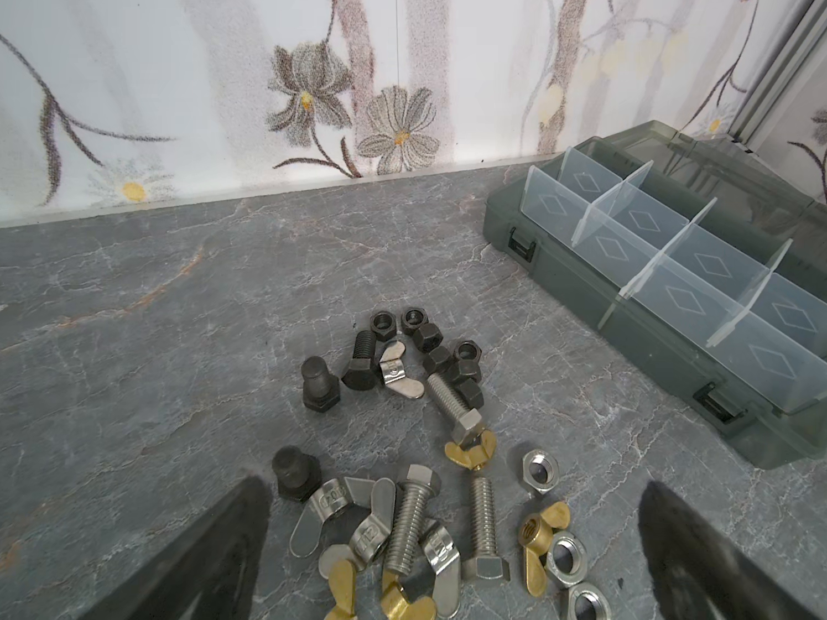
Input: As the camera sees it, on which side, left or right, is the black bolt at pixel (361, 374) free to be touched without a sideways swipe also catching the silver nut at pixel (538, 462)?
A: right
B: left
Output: B
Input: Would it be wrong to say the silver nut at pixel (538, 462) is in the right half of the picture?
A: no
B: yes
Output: A
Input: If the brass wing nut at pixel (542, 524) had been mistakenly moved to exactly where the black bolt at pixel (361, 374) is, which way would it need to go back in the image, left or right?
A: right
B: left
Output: A
